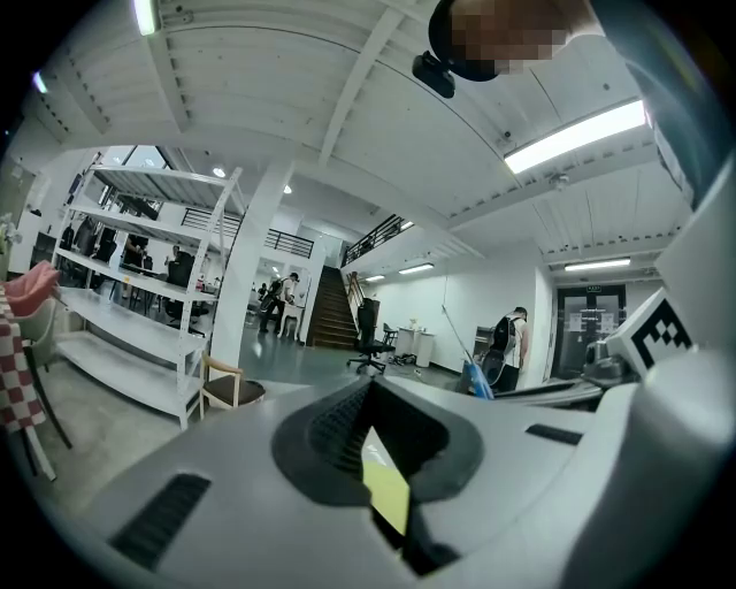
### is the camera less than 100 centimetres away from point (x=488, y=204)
No

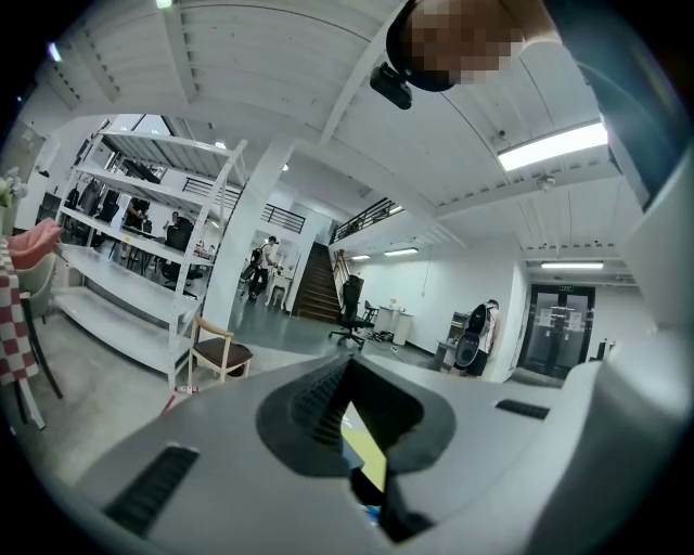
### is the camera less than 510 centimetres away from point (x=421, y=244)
Yes

